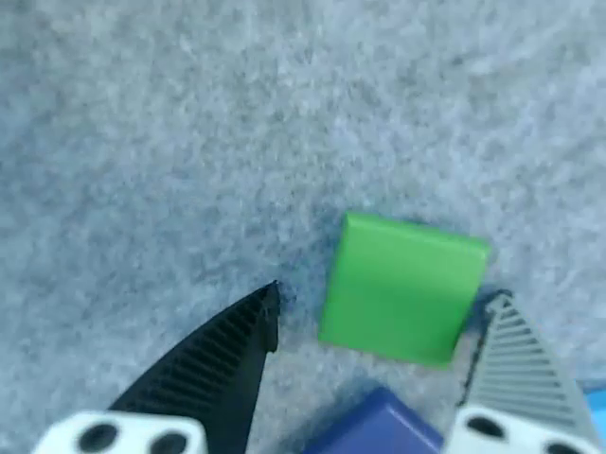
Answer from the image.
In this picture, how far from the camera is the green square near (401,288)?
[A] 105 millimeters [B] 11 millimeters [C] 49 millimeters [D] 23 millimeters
A
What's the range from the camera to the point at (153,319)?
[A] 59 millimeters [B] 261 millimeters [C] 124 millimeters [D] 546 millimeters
C
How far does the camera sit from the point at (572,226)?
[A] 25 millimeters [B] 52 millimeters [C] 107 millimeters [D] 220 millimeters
C
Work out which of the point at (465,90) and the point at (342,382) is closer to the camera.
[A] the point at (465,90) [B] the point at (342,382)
A
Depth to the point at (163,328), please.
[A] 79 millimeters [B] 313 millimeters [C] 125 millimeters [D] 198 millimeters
C
